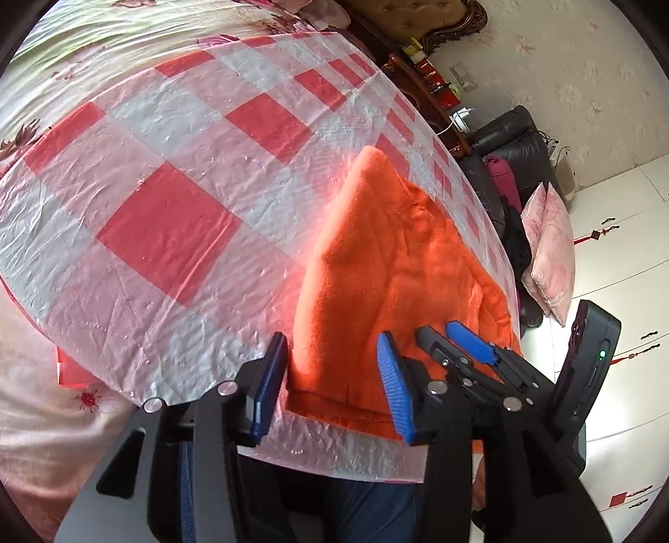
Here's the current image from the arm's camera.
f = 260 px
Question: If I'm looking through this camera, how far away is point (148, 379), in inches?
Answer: 3.1 in

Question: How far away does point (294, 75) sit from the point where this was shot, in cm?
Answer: 20.0 cm

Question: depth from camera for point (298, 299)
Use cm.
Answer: 14.1 cm

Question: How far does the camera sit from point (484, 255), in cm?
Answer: 42.7 cm

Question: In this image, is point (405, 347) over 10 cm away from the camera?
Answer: yes

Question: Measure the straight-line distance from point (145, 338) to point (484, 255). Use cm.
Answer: 49.9 cm

